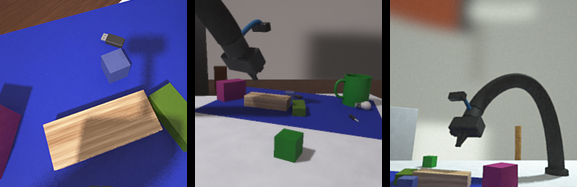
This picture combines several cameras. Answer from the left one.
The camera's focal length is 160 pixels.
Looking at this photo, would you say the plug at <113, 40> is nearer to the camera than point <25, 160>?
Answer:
No
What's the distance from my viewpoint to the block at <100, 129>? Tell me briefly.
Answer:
Estimated at 194 millimetres.
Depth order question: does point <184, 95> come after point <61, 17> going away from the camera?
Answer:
No
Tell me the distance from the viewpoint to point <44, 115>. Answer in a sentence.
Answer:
I'd say 243 millimetres.
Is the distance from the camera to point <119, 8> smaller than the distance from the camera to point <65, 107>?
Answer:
No
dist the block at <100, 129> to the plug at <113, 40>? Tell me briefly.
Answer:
Around 163 millimetres.
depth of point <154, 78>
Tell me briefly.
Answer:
Looks like 254 millimetres.
